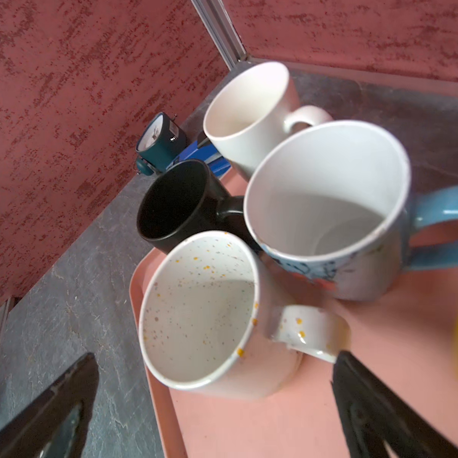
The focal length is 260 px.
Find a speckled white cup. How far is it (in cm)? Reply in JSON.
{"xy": [237, 349], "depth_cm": 12.5}
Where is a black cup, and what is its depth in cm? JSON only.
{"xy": [181, 207], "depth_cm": 27.2}
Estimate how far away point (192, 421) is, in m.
0.218
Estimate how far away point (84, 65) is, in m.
0.463
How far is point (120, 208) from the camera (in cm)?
49.9
